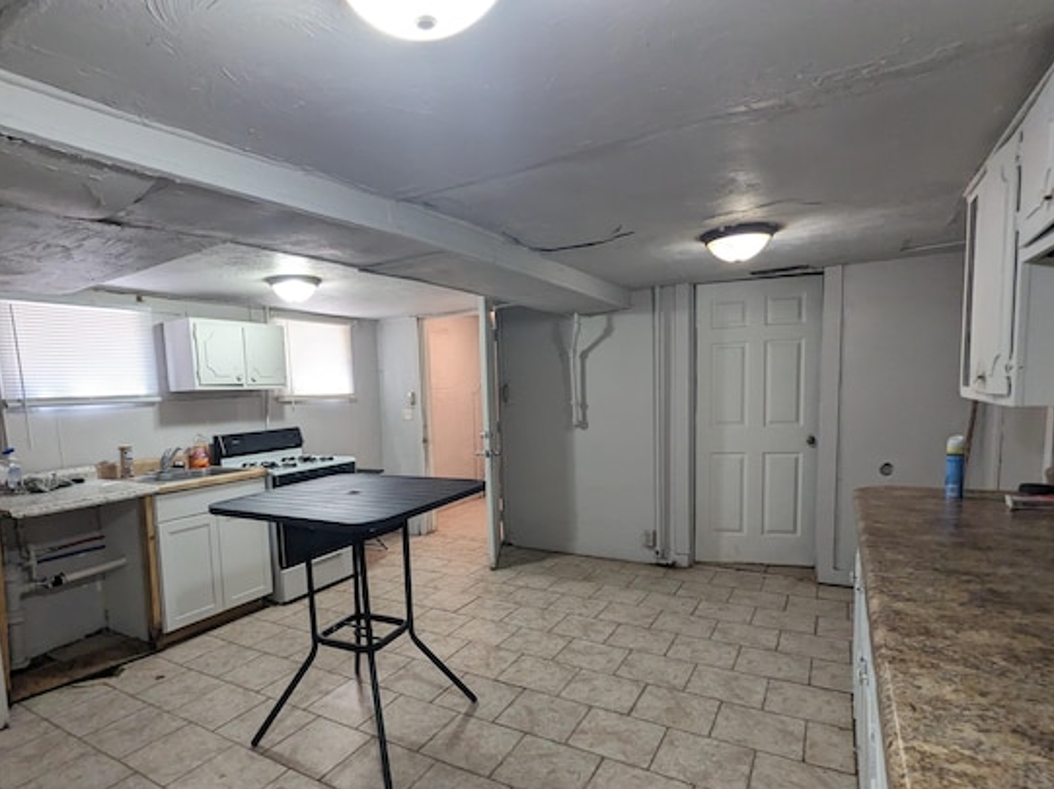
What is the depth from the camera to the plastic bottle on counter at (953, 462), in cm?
233.6
